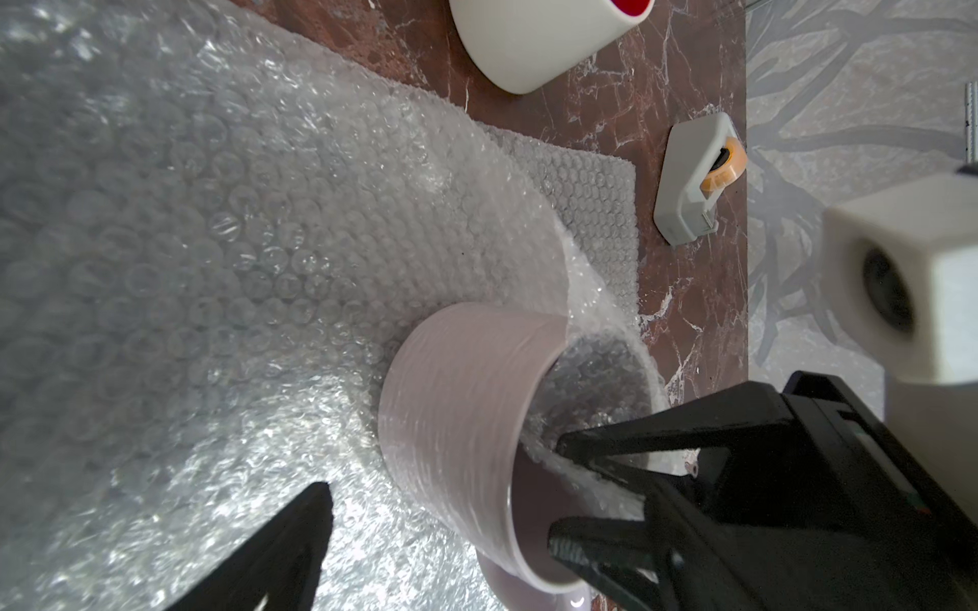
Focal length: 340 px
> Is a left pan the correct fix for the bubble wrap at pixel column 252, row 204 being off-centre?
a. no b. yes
b
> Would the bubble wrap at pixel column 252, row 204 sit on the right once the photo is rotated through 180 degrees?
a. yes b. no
a
